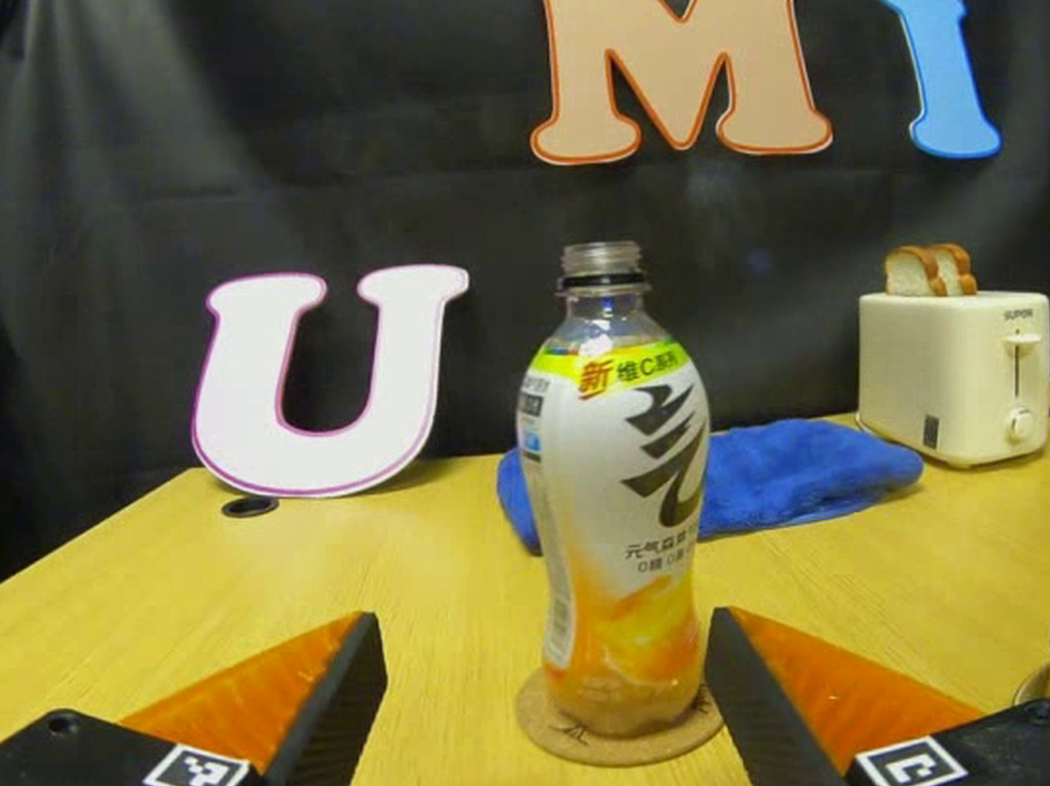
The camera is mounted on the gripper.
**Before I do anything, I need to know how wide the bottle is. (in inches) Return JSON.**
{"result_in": 2.1}

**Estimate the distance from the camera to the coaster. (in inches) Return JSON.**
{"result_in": 7.4}

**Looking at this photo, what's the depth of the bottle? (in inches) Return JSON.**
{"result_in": 6.9}

